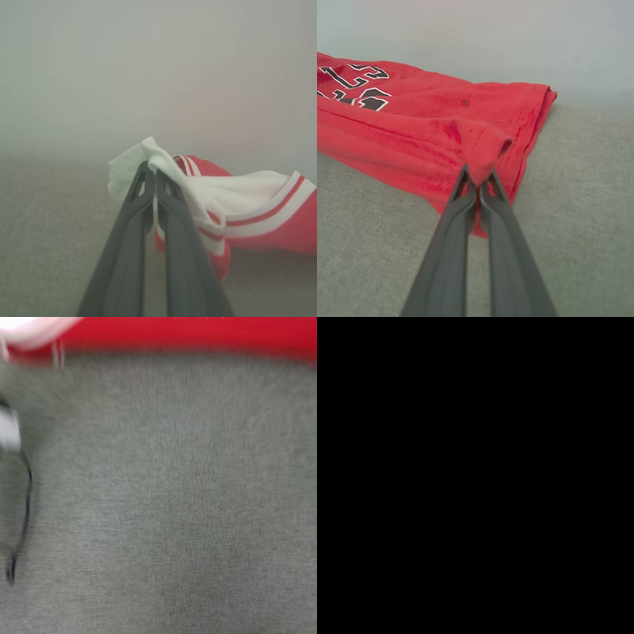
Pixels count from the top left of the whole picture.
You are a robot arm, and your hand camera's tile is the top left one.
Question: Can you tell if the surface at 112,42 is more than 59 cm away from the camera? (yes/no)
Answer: no

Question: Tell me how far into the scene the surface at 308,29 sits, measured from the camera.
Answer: approximately 31.5 cm

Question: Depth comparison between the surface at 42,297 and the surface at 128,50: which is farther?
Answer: the surface at 128,50

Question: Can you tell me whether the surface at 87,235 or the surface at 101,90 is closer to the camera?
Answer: the surface at 87,235

